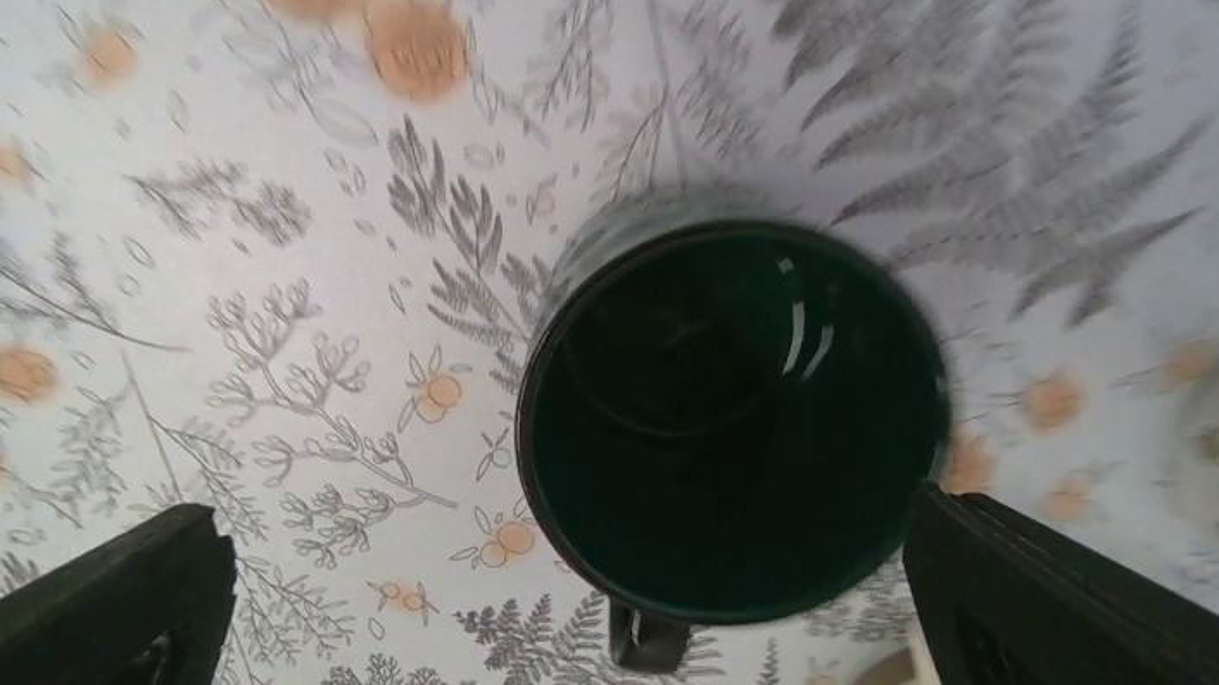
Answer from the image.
The mug @ <734, 416> less wide than 6.4 centimetres?
Nope
